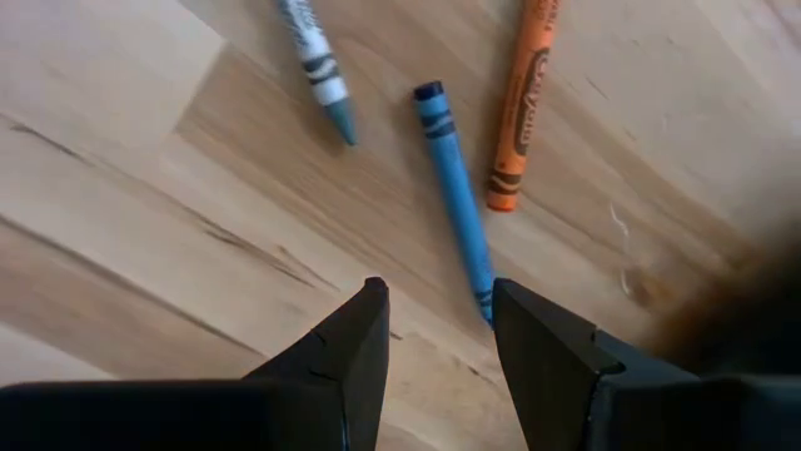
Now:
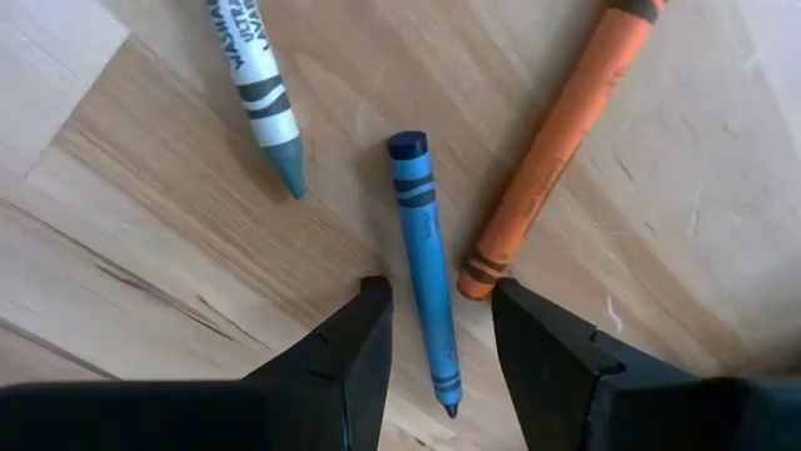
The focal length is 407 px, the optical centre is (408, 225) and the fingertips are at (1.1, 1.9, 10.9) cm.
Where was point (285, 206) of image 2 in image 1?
[340, 157]
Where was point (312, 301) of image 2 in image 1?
[368, 239]
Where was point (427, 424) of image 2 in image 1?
[476, 350]
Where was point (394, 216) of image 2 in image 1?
[424, 151]
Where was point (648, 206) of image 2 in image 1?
[623, 115]
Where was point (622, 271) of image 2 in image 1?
[616, 178]
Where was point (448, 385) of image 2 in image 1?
[489, 297]
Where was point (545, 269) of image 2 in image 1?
[551, 185]
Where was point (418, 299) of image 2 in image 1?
[452, 218]
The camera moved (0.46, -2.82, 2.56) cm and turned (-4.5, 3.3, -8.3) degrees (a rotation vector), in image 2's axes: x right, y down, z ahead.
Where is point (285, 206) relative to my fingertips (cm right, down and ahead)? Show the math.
In image 1: (340, 157)
Lens distortion: small
Without the rotation = (340, 157) rotated by (4.5, -3.3, 8.3) degrees = (328, 112)
Disparity in y = 112 - 206 = -94 px
Pixels from centre = 112 - 225 = -113 px
Depth = (focal length · move down - pixels from centre · move ahead) / disparity = (407 · (-2.82) - (-113) · 2.56) / (-94) = (-1147.74 - (-289.28)) / (-94) = -858.46 / (-94) = 9.1 cm
Right of the camera = (x - centre x) · depth / focal length = (285 - 408) · 9.1 / 407 = -2.8 cm
Down from the camera = (y - centre y) · depth / focal length = (206 - 225) · 9.1 / 407 = -0.4 cm
Offset = (right, down, depth) - fingertips = (-2.8, -0.4, 9.1) - (1.1, 1.9, 10.9) = (-3.9, -2.3, -1.8) cm
Between the fingers? no
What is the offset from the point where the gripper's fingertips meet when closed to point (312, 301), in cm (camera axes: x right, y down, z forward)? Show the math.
In image 1: (368, 239)
Lens distortion: small
Without the rotation = (368, 239) rotated by (4.5, -3.3, 8.3) degrees = (345, 199)
Disparity in y = 199 - 301 = -102 px
Pixels from centre = 199 - 225 = -26 px
Depth = (focal length · move down - pixels from centre · move ahead) / disparity = (407 · (-2.82) - (-26) · 2.56) / (-102) = (-1147.74 - (-66.56)) / (-102) = -1081.18 / (-102) = 10.6 cm
Right of the camera = (x - centre x) · depth / focal length = (312 - 408) · 10.6 / 407 = -2.5 cm
Down from the camera = (y - centre y) · depth / focal length = (301 - 225) · 10.6 / 407 = 2.0 cm
Offset = (right, down, depth) - fingertips = (-2.5, 2.0, 10.6) - (1.1, 1.9, 10.9) = (-3.6, 0.1, -0.3) cm
Between the fingers? maybe
